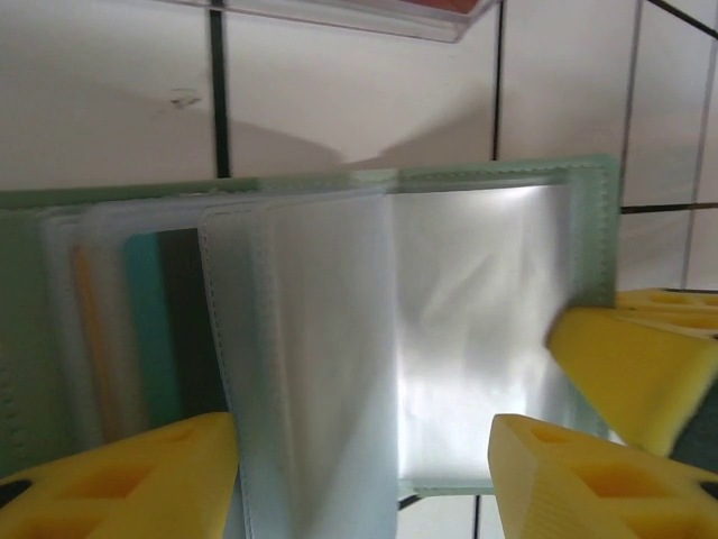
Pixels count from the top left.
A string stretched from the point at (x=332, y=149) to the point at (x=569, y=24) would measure 4.9 in.
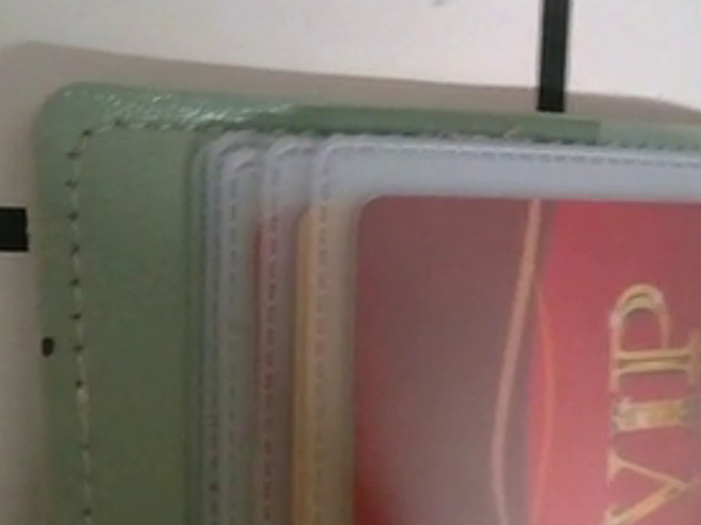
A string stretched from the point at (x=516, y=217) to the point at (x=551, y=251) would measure 0.2 in.
